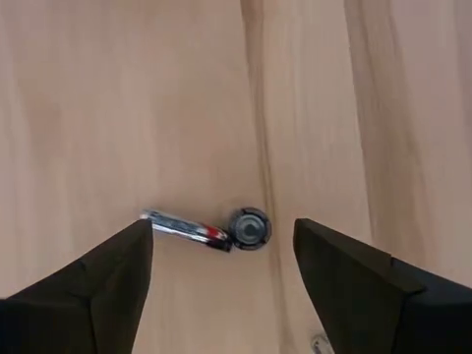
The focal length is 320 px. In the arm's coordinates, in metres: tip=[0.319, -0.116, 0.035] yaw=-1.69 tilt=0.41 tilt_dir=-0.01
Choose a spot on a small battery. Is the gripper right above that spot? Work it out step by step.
Small battery: at (208, 235)
Going straight down, the gripper lands at: (223, 226)
Offset right in the image ≈ -0.007 m
Offset up in the image ≈ -0.004 m
Image right, in the arm's axes = (cos(yaw), sin(yaw)) = (cos(-1.69), sin(-1.69)) = (-0.119, -0.993)
Image up, in the arm's axes = (-sin(yaw), cos(yaw)) = (0.993, -0.119)
Move = offset right × image right + offset up × image up = -0.007 × (-0.119, -0.993) + (-0.004) × (0.993, -0.119) = (-0.003, 0.007) m
New position = tip + move = (0.319, -0.116) + (-0.003, 0.007) = (0.316, -0.109) m
Length of the move = √((-0.003)² + 0.007²) = 0.008 m
Lined up (within 0.02 m)? 0.008 < 0.02, so yes
